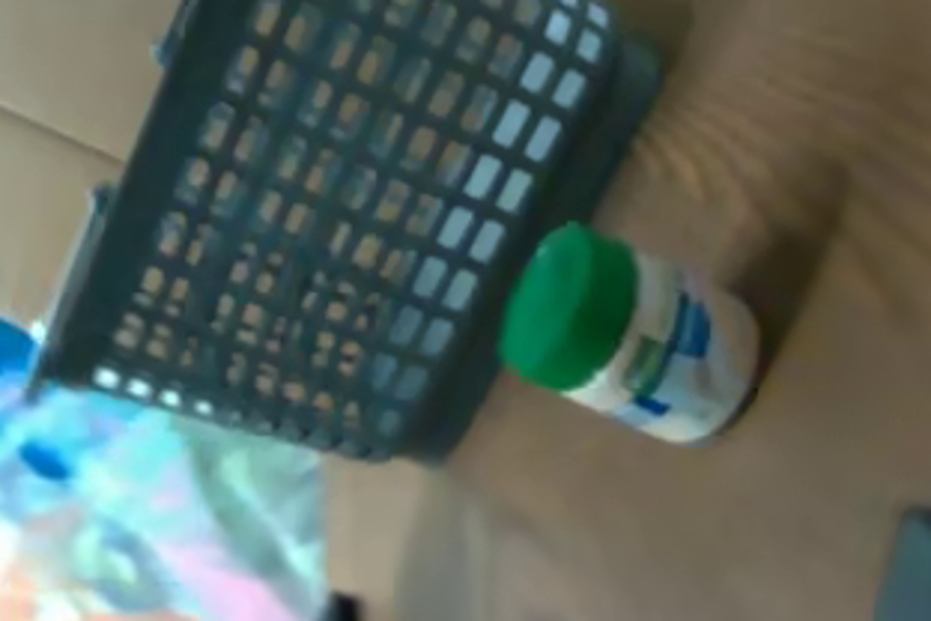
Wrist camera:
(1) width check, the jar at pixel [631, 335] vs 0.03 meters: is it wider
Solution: yes
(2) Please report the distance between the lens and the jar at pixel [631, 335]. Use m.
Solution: 0.361 meters
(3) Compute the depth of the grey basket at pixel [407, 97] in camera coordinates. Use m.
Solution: 0.556 meters
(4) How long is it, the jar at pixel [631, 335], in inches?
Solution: 3.9 inches
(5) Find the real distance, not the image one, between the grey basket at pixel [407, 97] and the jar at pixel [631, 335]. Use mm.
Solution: 241 millimeters
